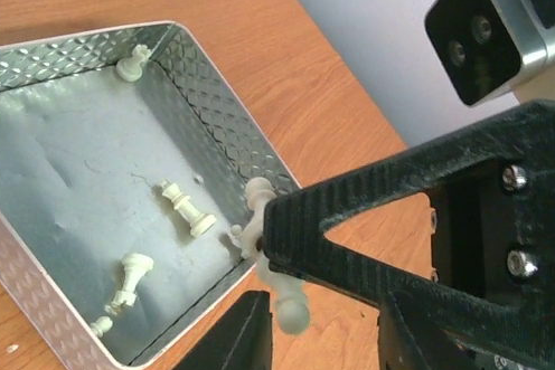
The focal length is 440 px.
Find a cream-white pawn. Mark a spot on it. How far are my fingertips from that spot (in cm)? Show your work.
Where the fingertips would meet: at (326, 321), depth ≈ 9.5 cm
Cream-white pawn: at (200, 220), depth ≈ 28.9 cm
Ahead = object depth - fingertip depth = 28.9 - 9.5 = 19.4 cm
Right of the fingertips ≈ -8.0 cm
Down from the fingertips ≈ 0.5 cm
Straight-line distance = √(ahead² + right² + down²) = √(19.4² + (-8.0)² + 0.5²) = 21.0 cm
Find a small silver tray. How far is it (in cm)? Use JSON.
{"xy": [81, 143], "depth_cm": 27.2}
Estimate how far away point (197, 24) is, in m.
0.40
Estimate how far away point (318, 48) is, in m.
0.54
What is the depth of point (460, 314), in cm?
10.0
